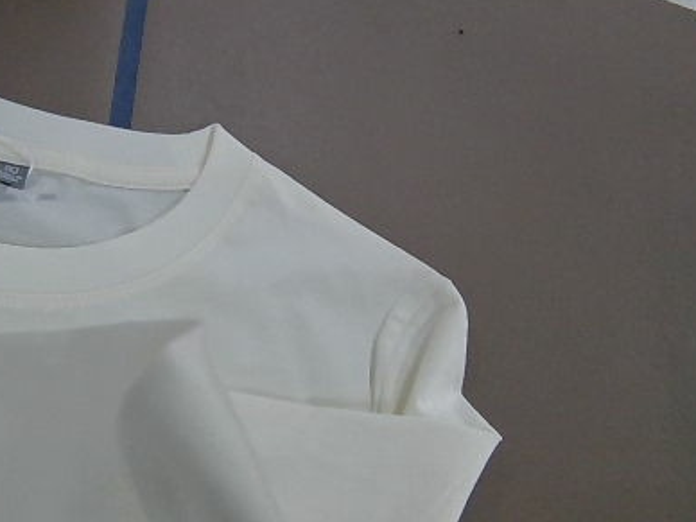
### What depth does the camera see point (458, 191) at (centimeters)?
45.5 cm.

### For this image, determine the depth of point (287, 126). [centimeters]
I'd estimate 41.8 cm.

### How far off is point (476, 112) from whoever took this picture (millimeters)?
It's about 478 mm away.

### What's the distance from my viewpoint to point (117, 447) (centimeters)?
That's 29.5 cm.

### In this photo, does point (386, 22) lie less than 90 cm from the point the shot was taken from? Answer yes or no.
Yes

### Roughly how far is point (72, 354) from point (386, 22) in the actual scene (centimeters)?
Straight line: 26.2 cm.

